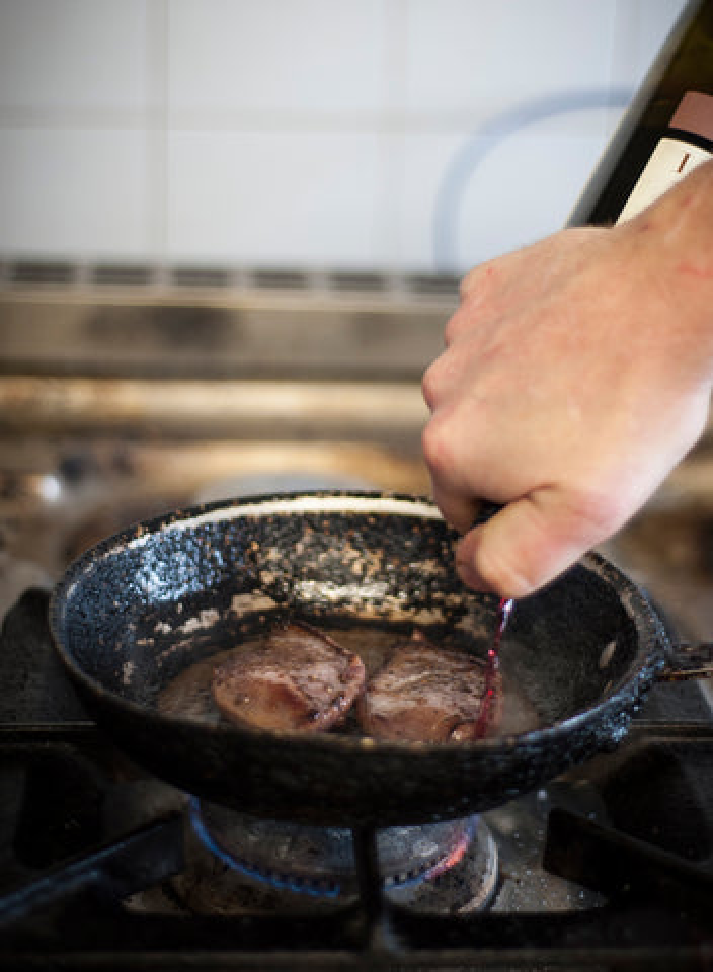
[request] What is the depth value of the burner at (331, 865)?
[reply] Maybe 45.1 centimeters.
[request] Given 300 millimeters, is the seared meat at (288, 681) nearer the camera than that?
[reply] No.
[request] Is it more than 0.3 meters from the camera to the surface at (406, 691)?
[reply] Yes.
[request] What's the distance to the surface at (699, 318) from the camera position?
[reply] Roughly 37.8 centimeters.
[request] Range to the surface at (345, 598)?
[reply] 56.5 centimeters from the camera.
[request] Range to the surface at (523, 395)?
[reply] It's about 39.0 centimeters away.
